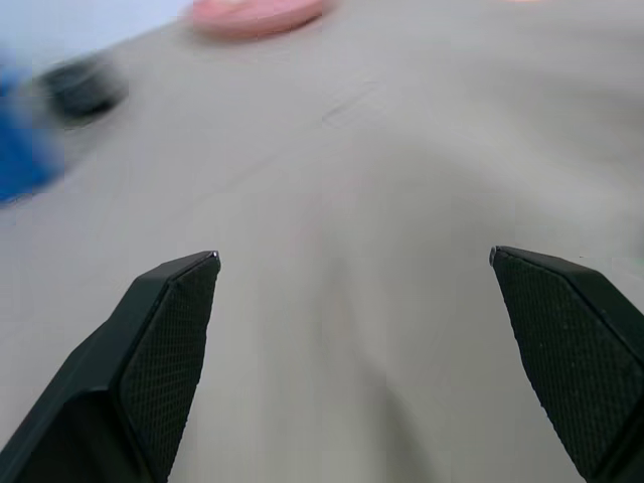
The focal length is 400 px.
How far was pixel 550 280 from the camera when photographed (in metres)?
0.076

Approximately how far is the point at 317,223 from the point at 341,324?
0.067m

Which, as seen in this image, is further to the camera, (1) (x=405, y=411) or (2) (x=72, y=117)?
(2) (x=72, y=117)

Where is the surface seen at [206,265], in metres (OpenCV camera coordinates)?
(-0.027, 0.005, 0.093)

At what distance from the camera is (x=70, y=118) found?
14.65 inches

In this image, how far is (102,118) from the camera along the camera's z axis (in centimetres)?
37.0

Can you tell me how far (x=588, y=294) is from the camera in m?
0.068

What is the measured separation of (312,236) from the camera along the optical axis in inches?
8.39

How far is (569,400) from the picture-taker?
0.071m

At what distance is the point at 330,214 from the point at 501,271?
0.134 metres

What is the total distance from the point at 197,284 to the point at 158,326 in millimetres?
21

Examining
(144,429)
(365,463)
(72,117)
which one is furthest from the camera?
(72,117)

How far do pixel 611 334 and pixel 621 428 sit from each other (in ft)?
0.046

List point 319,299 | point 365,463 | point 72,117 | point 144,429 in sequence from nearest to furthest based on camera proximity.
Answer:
1. point 144,429
2. point 365,463
3. point 319,299
4. point 72,117

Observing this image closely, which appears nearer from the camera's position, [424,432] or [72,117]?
[424,432]

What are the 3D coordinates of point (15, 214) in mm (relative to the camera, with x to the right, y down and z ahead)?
(-218, -20, 276)

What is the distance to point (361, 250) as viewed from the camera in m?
0.200

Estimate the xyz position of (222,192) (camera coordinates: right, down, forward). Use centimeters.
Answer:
(-6.5, -3.3, 25.9)

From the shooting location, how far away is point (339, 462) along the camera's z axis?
0.135 m

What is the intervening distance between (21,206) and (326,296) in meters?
0.246

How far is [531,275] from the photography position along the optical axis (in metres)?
0.083

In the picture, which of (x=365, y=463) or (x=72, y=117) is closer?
(x=365, y=463)
